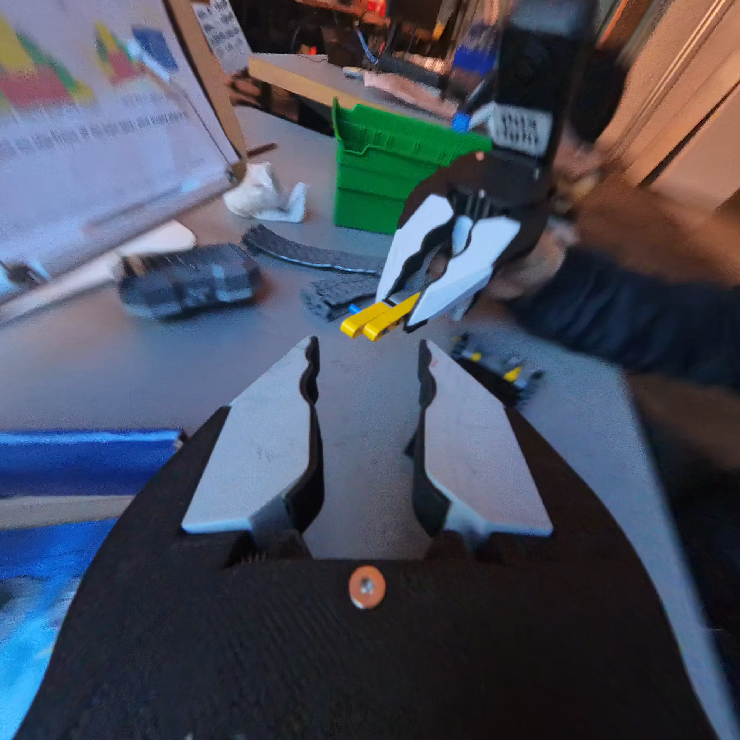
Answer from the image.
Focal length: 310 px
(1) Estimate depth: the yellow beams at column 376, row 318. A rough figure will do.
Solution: 17 centimeters
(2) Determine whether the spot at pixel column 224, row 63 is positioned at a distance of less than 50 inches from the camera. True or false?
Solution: False
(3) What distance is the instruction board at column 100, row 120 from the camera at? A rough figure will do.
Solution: 20 centimeters
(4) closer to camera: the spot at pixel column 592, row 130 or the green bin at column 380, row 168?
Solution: The green bin at column 380, row 168
